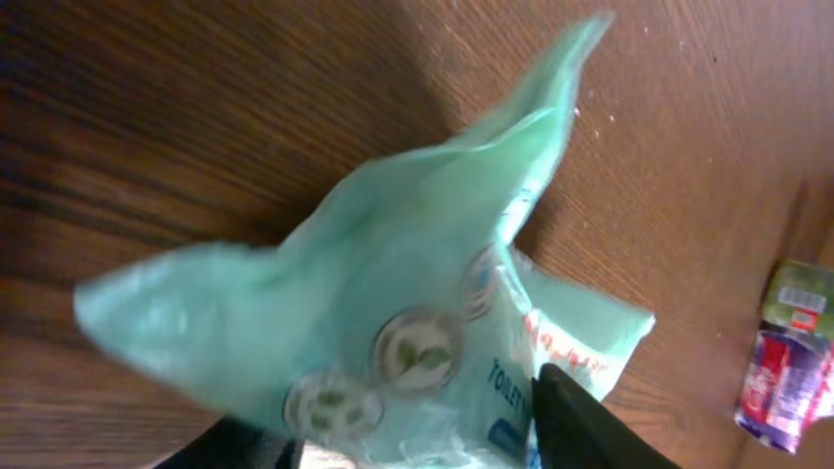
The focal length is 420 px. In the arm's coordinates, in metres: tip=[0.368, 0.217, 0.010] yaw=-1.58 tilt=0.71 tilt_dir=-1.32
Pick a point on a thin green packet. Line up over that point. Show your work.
Thin green packet: pixel (343, 336)
Going straight down, the gripper lands at: (412, 388)
Error right in the picture ≈ -0.018 m
Error up in the picture ≈ 0.021 m
Picture right, in the arm's axes = (cos(yaw), sin(yaw)) = (cos(-1.58), sin(-1.58)) = (-0.009, -1.000)
Picture up, in the arm's axes = (-sin(yaw), cos(yaw)) = (1.000, -0.009)
Move = error right · picture right + error up · picture up = -0.018 · (-0.009, -1.000) + 0.021 · (1.000, -0.009) = (0.021, 0.018) m
New position = tip + move = (0.368, 0.217) + (0.021, 0.018) = (0.389, 0.235) m
Length of the move = √(0.021² + 0.018²) = 0.028 m
Already lined up (within 0.02 m)? 0.028 ≥ 0.02, so no
